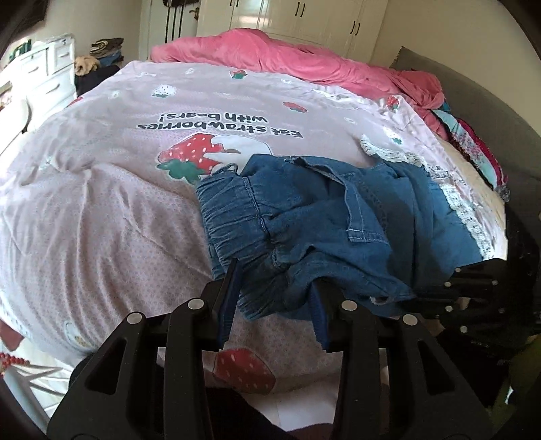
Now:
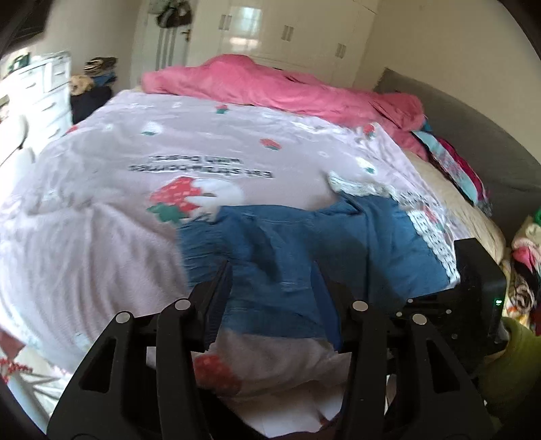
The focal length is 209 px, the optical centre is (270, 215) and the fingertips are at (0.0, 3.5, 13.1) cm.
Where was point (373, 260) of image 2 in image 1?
[420, 229]
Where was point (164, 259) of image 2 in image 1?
[177, 222]
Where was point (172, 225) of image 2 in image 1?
[189, 182]
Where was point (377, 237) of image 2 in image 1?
[418, 205]
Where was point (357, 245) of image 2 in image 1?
[405, 209]
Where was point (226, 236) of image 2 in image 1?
[258, 189]
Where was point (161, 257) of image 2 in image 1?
[173, 220]
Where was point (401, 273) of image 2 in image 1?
[444, 246]
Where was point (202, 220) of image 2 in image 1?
[228, 171]
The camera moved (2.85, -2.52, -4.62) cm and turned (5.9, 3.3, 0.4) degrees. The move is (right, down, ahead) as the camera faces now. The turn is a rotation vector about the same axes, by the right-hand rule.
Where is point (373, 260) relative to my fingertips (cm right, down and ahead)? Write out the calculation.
In image 1: (420, 229)
Lens distortion: too large to triangulate
Estimated depth ~ 27.0 cm
Right of the camera ~ 14.9 cm
Down from the camera ~ 6.4 cm
From the fingertips = (right, down, depth) - fingertips = (14.9, 6.4, 27.0) - (0.0, 3.5, 13.1) = (14.9, 2.9, 13.9) cm
Is that point where the fingertips would close? no
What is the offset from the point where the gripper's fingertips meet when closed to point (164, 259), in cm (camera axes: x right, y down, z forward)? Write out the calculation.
In image 1: (177, 222)
Lens distortion: too large to triangulate
Estimated depth ~ 20.5 cm
Right of the camera ~ -11.6 cm
Down from the camera ~ 4.8 cm
From the fingertips = (right, down, depth) - fingertips = (-11.6, 4.8, 20.5) - (0.0, 3.5, 13.1) = (-11.6, 1.3, 7.4) cm
Is that point where the fingertips would close? no
